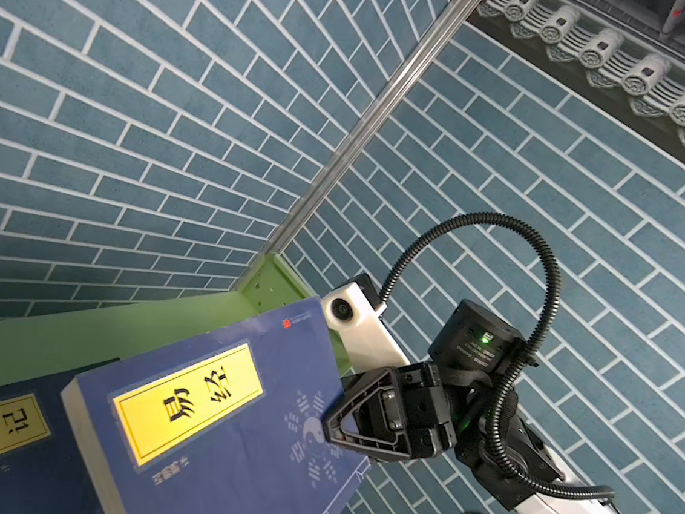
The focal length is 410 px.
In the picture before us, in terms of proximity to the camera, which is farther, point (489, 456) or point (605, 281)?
point (605, 281)

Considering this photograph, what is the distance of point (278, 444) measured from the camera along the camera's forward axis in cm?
23.1

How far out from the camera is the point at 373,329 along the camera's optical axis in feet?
1.12

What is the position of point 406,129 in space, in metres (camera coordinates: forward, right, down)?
(0.895, 0.119, -0.238)

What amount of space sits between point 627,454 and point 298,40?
79.7 cm

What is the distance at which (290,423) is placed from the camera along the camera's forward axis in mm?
246

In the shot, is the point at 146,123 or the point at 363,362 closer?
the point at 363,362

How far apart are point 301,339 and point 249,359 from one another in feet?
0.18

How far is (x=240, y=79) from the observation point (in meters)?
0.61

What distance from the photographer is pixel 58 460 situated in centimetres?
22.5

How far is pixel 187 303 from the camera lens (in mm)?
484

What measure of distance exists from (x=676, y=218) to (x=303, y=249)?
0.64m

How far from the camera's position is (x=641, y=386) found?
71.3 cm

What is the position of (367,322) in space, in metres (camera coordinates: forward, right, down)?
(0.341, 0.018, 0.053)

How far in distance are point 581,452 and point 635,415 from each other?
0.316ft

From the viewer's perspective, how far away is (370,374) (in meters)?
0.32

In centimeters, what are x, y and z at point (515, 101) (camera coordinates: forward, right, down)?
(81.9, 29.7, -25.3)

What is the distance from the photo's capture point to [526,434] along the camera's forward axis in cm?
37.4

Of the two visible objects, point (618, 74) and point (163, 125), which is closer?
point (163, 125)

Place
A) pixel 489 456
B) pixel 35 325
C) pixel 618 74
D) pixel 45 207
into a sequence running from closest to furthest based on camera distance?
pixel 35 325, pixel 489 456, pixel 45 207, pixel 618 74

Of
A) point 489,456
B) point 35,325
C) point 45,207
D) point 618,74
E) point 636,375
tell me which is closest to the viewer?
point 35,325

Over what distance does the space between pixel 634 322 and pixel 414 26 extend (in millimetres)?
603

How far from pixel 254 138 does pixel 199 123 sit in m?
0.12
